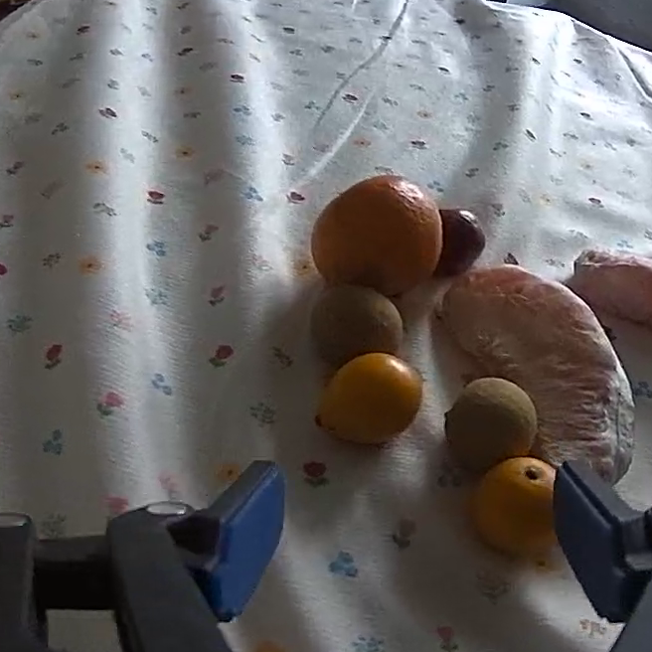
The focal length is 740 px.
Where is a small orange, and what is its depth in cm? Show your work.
Pixel: (510, 505)
Edge pixels: (511, 459), (512, 555)
Apparent size = √((512 - 511)² + (555 - 459)²) = 96 px
Actual size ≈ 2.5 cm
Depth = focal length × actual size / apparent size = 740 × 2.5 / 96 = 19.3 cm
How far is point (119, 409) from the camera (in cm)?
18.3
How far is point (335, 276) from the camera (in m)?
0.23
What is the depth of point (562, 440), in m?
0.21
